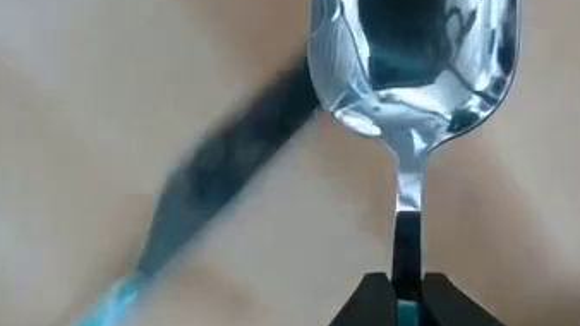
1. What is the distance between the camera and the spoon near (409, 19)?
9.5 cm
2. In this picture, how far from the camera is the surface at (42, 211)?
16.1 cm
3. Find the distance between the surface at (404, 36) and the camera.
9.6 cm
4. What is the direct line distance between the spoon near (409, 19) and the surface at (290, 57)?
6.0 cm
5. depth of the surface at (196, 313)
17.6 cm
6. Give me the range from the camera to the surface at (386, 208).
17.0 cm
